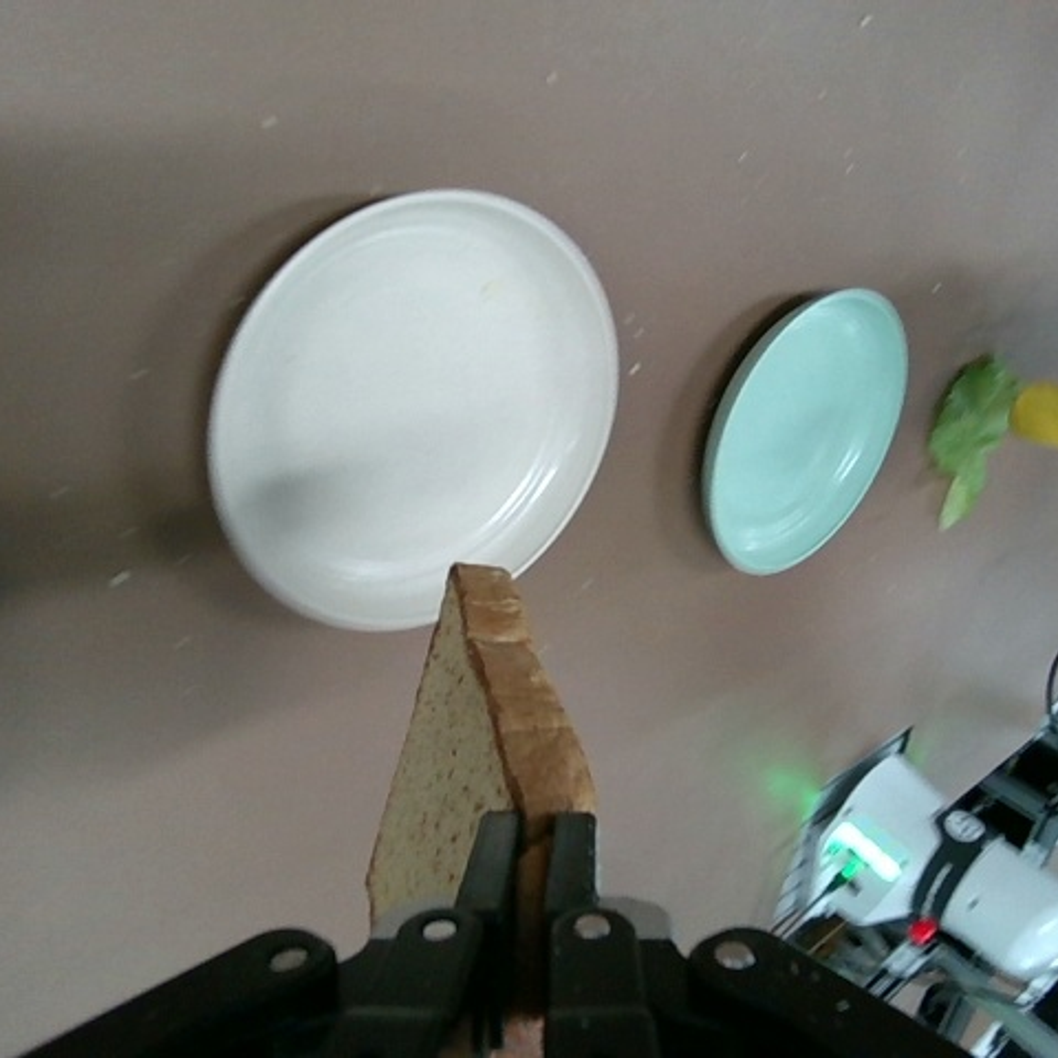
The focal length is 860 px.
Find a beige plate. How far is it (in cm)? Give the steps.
Position in the image: (411, 404)
Edges: (219, 514), (607, 297)
Apparent span = sqrt((607 - 219)**2 + (514 - 297)**2) = 445 px
Actual span ~ 20.0 cm
Depth = focal length * actual span / apparent span = 860 * 20.0 / 445 = 38.7 cm
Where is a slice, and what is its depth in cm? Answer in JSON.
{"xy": [483, 741], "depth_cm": 17.3}
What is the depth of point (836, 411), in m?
0.619
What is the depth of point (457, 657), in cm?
20.4
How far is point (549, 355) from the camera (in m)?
0.421
